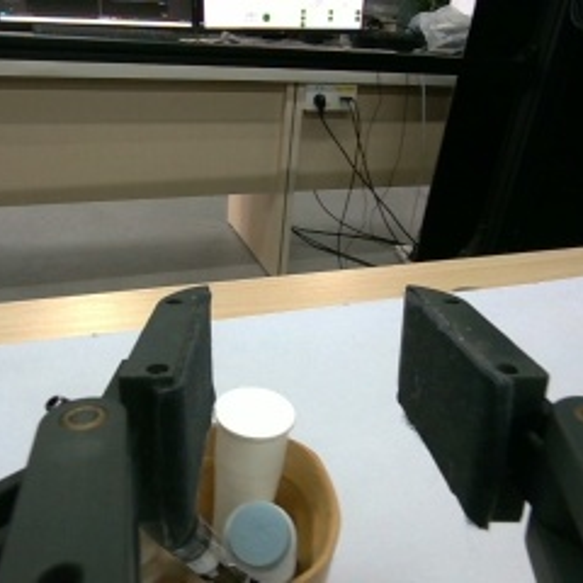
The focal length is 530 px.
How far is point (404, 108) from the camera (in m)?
1.816
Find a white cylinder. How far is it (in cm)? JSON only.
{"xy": [256, 416], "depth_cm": 17.3}
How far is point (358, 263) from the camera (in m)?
2.085
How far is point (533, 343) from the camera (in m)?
0.415
